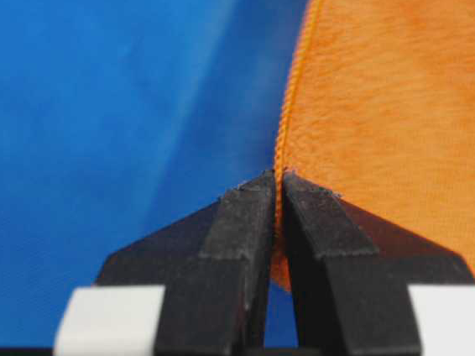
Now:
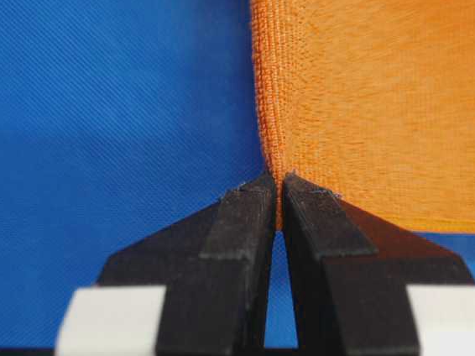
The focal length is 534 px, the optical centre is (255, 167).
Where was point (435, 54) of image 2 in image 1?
out of view
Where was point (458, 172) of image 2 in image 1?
out of view
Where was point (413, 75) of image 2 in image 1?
out of view
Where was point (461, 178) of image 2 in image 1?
out of view
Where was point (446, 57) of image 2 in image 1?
out of view
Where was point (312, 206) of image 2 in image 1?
on the gripper
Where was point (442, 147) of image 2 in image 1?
out of view
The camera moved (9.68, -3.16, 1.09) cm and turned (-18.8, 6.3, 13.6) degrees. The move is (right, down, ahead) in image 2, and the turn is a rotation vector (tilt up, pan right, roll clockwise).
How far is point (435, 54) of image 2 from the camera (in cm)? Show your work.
Match in image 1: out of view, so can't triangulate
Depth by eye ~ 19.1 cm
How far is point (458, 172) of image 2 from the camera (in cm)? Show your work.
Match in image 1: out of view, so can't triangulate
Depth by eye ~ 19.1 cm
